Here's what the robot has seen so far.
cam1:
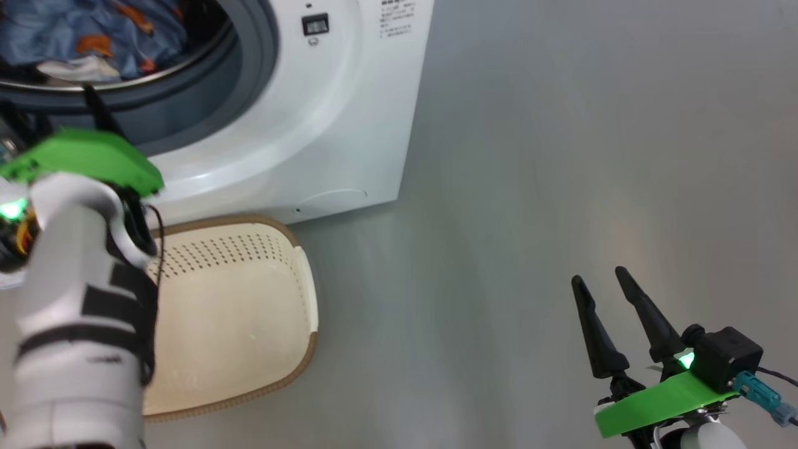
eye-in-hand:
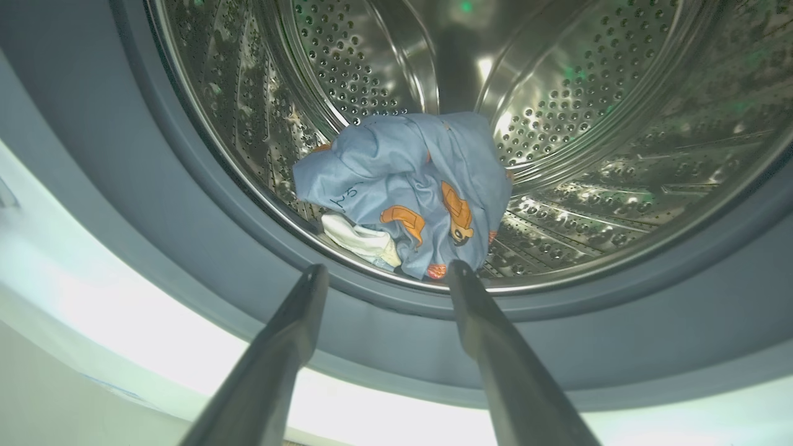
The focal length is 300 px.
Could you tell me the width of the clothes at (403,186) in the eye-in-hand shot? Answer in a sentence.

It's about 4.2 in across.

